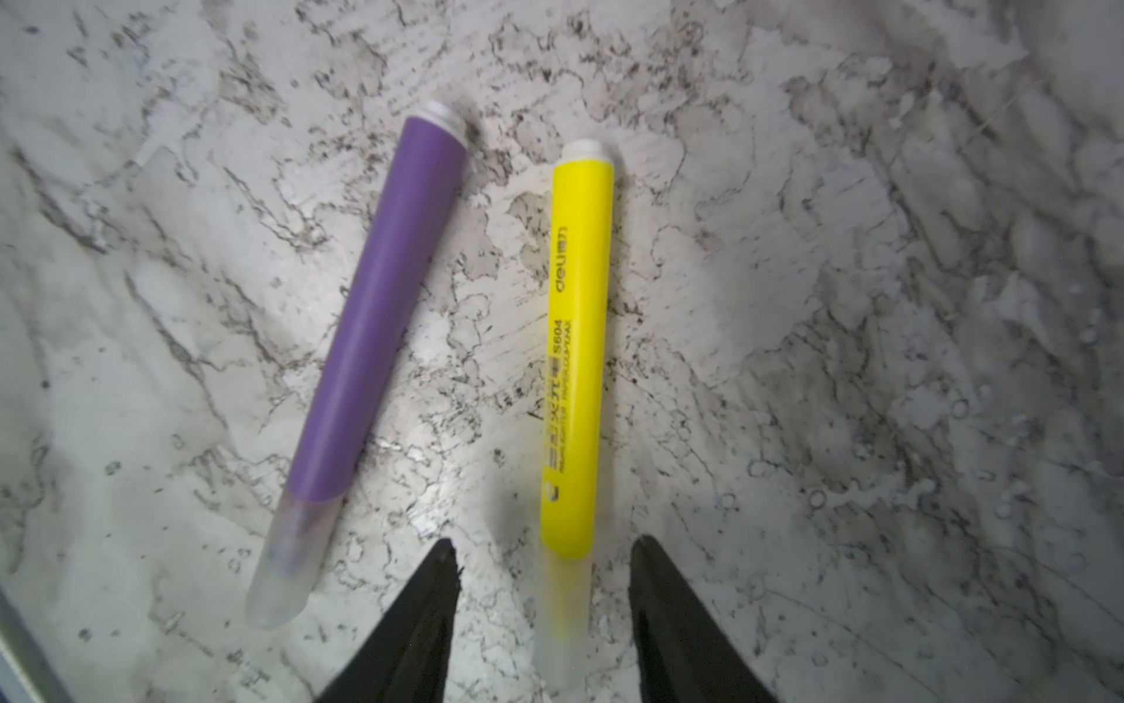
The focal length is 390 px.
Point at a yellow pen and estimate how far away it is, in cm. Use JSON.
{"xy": [578, 340], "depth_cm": 9.6}
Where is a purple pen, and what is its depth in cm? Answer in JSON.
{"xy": [376, 304], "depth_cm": 9.7}
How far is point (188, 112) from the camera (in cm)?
10.4
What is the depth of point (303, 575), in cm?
10.7
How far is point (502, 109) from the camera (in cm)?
10.4
